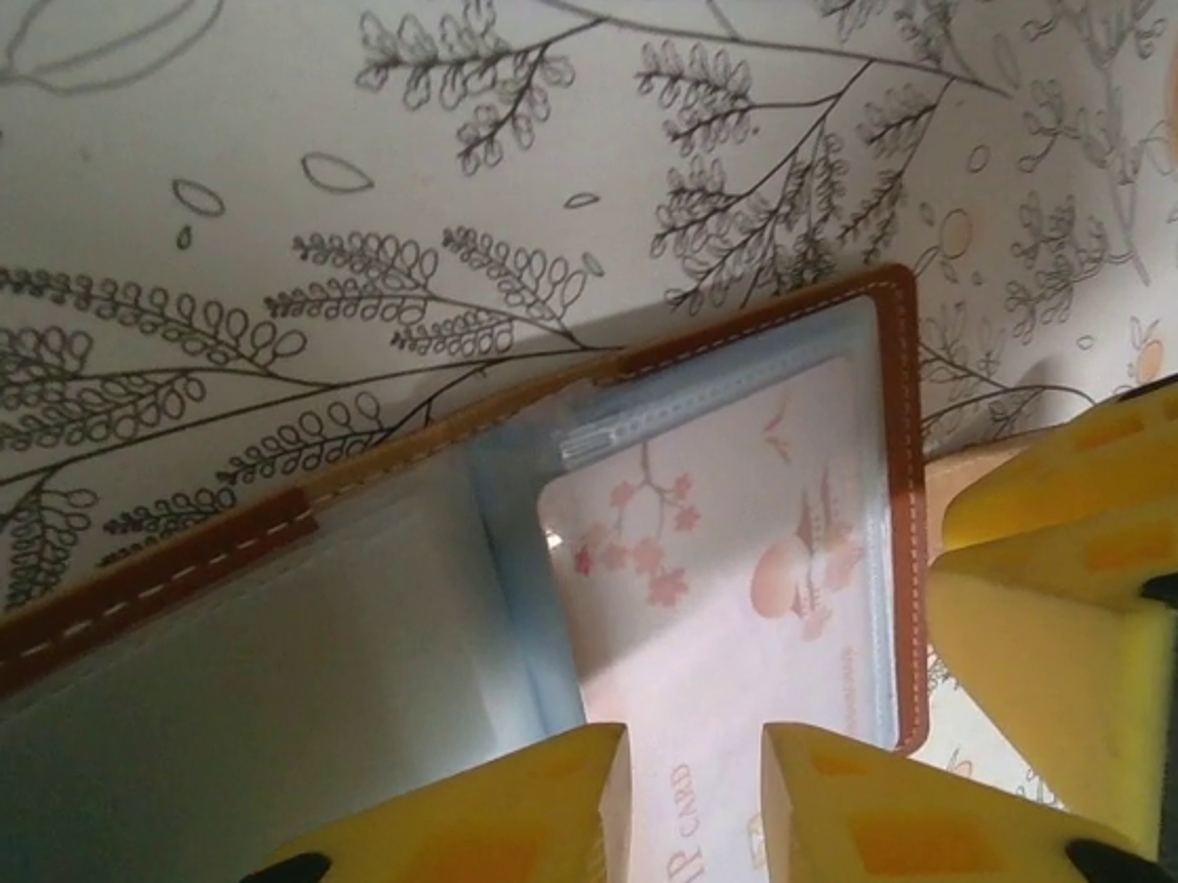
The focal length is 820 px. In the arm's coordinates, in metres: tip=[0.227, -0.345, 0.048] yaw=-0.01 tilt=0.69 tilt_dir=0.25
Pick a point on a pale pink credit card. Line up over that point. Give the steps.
Pale pink credit card: pixel (717, 586)
Going straight down, the gripper lands at: (617, 697)
Gap right in the image ≈ 0.017 m
Gap up in the image ≈ 0.010 m
Image right, in the arm's axes = (cos(yaw), sin(yaw)) = (cos(-0.01), sin(-0.01)) = (1.000, -0.010)
Image up, in the arm's axes = (-sin(yaw), cos(yaw)) = (0.010, 1.000)
Move = gap right · image right + gap up · image up = 0.017 · (1.000, -0.010) + 0.010 · (0.010, 1.000) = (0.017, 0.010) m
Target = tip + move = (0.227, -0.345) + (0.017, 0.010) = (0.244, -0.335) m
Length of the move = √(0.017² + 0.010²) = 0.01972 m
Lined up already (within 0.02 m)? 0.01972 < 0.02, so yes
